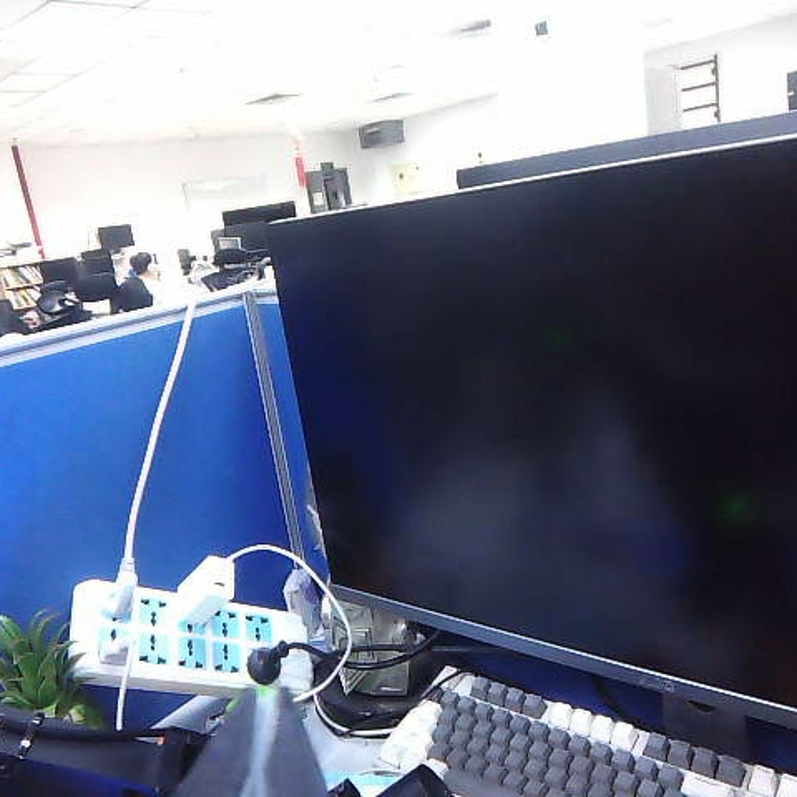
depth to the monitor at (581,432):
0.510 m.
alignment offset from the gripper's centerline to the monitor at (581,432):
Right 0.168 m, down 0.206 m.
